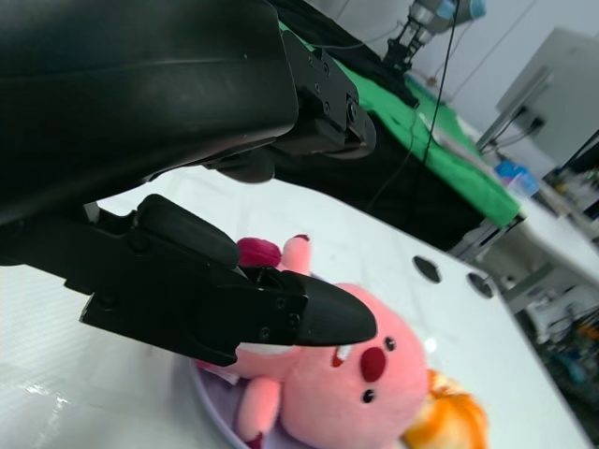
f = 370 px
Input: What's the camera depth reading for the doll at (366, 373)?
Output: Depth: 24.1 cm.
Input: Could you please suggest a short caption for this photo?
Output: Robot gripper over plush toys
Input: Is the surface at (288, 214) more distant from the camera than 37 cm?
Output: Yes
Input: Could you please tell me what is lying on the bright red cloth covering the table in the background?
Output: The cloth covering the background table is actually green, not red, and a robotic device can be seen at its far end.
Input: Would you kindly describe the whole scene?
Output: A black gripper reaches over a white tabletop where a pink plush toy lies in a purple container, with something orange and white beside it. In the background there is a green-covered table with a robotic device on it, along with a blurry, cluttered work area.
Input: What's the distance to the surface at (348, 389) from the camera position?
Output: About 23.7 cm.
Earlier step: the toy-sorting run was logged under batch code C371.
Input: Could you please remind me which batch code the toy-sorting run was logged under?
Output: The toy-sorting run was logged under batch code C371.
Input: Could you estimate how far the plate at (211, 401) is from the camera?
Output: 25.0 cm, roughly.
